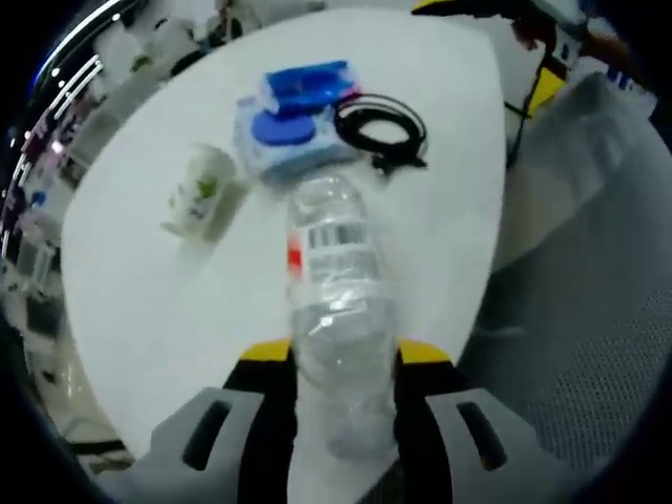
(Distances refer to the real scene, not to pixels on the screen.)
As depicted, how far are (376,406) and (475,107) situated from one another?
1.419ft

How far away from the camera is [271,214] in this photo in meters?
0.208

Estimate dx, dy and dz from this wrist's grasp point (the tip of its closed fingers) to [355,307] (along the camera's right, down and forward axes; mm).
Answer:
(8, -25, -28)

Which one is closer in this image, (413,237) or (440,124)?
(413,237)

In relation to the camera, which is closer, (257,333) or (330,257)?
(330,257)

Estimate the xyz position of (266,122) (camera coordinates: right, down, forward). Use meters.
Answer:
(-0.102, -0.167, 0.248)

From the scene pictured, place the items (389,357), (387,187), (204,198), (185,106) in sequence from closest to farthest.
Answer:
(389,357), (204,198), (387,187), (185,106)

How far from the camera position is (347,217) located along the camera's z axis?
0.134 m

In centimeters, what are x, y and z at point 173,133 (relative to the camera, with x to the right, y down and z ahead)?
(-33.9, -23.0, 30.4)

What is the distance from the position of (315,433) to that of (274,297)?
0.120 meters

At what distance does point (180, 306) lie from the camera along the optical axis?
0.176 metres

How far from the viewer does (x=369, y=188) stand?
0.696 ft

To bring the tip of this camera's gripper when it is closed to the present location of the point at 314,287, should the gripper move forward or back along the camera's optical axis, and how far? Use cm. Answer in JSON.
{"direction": "back", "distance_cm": 2.0}

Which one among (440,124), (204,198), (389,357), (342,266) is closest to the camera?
(389,357)

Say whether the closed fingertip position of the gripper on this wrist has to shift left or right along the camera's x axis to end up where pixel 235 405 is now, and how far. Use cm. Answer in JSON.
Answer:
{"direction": "left", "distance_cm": 3.2}

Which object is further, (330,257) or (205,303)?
(205,303)

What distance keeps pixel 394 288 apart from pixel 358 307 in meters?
0.086

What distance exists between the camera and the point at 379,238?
19.1 cm

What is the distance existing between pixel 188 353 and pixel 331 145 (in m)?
0.254

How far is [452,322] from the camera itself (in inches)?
6.30

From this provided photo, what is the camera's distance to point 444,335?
0.157 m

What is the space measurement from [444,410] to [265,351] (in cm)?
7.8

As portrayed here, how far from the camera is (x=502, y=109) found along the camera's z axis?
0.277 metres

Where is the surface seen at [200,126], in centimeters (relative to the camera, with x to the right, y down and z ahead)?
(-25.9, -22.1, 29.6)

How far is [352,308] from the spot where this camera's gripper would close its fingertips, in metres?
0.038

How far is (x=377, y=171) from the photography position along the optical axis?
220 mm
